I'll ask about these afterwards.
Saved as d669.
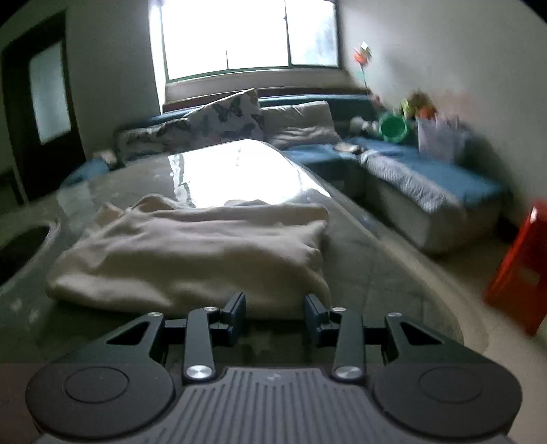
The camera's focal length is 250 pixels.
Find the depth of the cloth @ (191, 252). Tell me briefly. 0.19 metres or so.
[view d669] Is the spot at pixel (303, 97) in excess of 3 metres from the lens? no
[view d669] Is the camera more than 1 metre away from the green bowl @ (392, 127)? yes
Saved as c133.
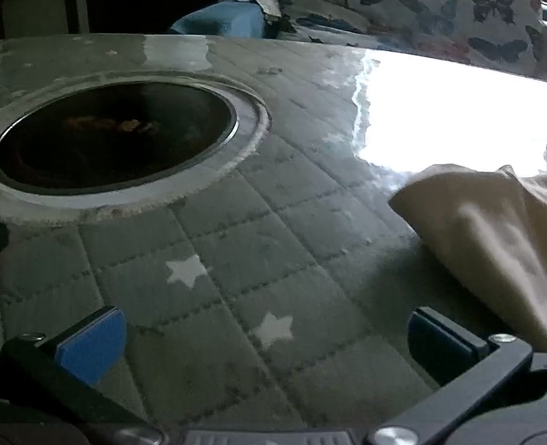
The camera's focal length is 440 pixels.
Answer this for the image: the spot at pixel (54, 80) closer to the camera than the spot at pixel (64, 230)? no
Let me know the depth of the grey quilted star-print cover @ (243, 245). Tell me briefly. About 0.24 metres.
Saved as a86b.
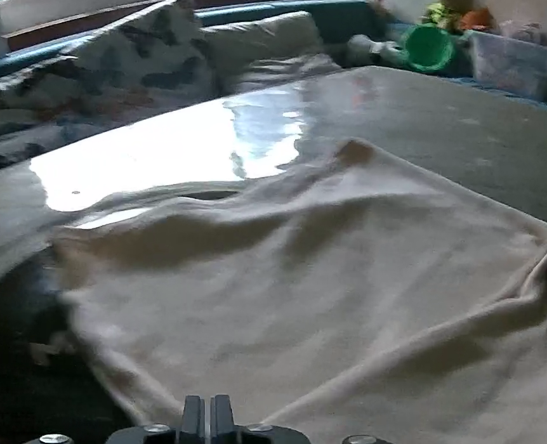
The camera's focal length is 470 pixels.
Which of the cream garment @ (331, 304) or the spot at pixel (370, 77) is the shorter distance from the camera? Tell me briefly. The cream garment @ (331, 304) is closer to the camera.
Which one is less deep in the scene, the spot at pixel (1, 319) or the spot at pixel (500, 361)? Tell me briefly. Pretty sure it's the spot at pixel (500, 361).
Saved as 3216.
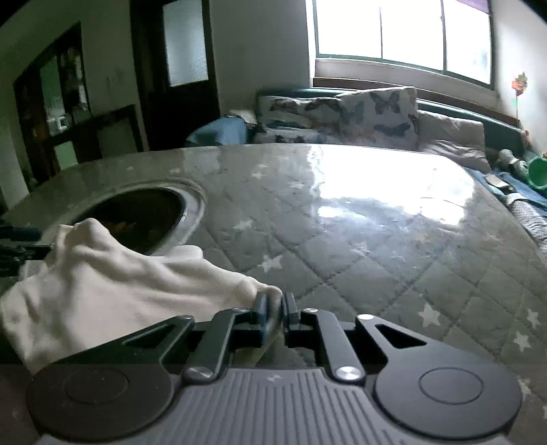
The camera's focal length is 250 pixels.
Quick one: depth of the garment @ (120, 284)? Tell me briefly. Somewhere near 0.16 metres.
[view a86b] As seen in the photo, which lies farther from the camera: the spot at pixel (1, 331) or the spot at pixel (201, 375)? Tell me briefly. The spot at pixel (1, 331) is deeper.
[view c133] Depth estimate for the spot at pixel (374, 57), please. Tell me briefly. The depth is 0.57 metres.
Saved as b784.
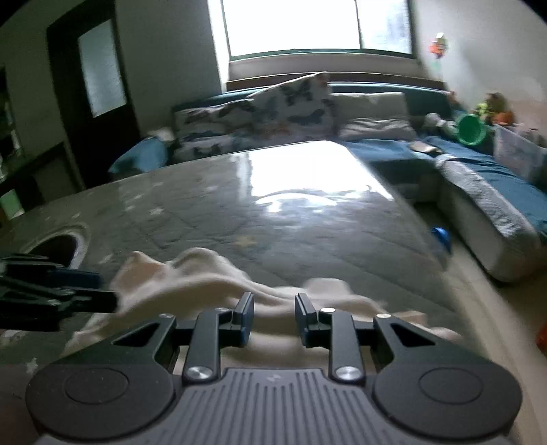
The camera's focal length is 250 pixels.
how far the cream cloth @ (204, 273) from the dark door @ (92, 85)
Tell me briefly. Roughly 2.91 metres in a straight line.
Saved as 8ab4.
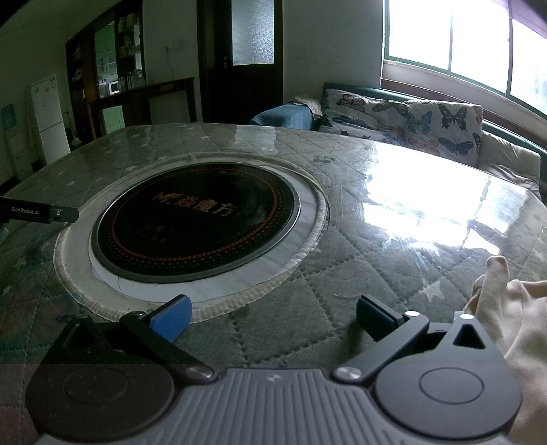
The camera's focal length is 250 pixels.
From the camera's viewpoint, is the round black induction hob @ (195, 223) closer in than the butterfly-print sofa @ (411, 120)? yes
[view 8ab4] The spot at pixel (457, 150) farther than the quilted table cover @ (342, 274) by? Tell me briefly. Estimated 1.11 metres.
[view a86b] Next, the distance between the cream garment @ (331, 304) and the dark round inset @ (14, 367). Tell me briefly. 0.17 metres
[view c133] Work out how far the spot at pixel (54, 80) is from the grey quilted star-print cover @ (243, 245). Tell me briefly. The distance is about 0.40 metres.
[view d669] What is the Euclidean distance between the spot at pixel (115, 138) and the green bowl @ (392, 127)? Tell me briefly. 2.25 metres or so.
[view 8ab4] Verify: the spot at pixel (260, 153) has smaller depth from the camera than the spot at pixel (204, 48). yes
